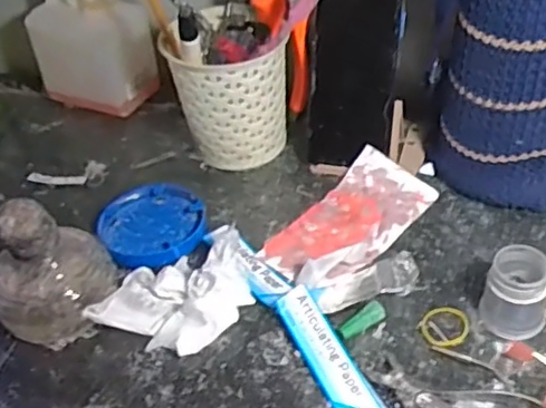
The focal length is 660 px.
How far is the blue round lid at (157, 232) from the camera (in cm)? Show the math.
Endpoints: (95, 226), (206, 226)
Physical size ≈ 8.7 cm
Size in the image = 206 − 95 = 111 px
Distance = focal length × physical size ÷ size in the image = 660 × 8.7 ÷ 111 = 51.7 cm
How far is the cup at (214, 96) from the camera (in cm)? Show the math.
Endpoints: (159, 38), (281, 152)
Physical size ≈ 14.3 cm
Size in the image = √((281 − 159)² + (152 − 38)²) = 167 px
Distance = focal length × physical size ÷ size in the image = 660 × 14.3 ÷ 167 = 56.5 cm
